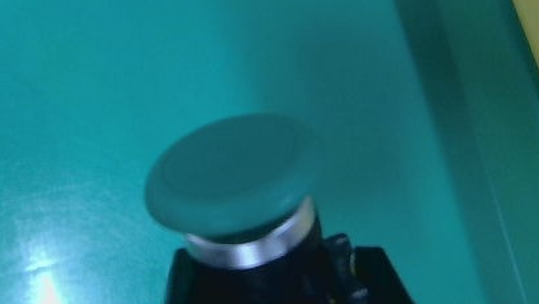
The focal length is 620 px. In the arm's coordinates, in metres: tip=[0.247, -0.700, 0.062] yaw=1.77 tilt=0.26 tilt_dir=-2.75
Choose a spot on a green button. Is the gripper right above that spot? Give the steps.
Green button: pixel (237, 174)
Going straight down, the gripper lands at: (278, 284)
Error right in the image ~ -0.008 m
Error up in the image ~ 0.029 m
Image right, in the arm's axes = (cos(yaw), sin(yaw)) = (cos(1.77), sin(1.77)) = (-0.198, 0.980)
Image up, in the arm's axes = (-sin(yaw), cos(yaw)) = (-0.980, -0.198)
Move = error right * image right + error up * image up = -0.008 * (-0.198, 0.980) + 0.029 * (-0.980, -0.198) = (-0.027, -0.014) m
New position = tip + move = (0.247, -0.700) + (-0.027, -0.014) = (0.220, -0.714) m
Length of the move = sqrt((-0.027)**2 + (-0.014)**2) = 0.030 m
Lined up (within 0.02 m)? 0.030 >= 0.02, so no
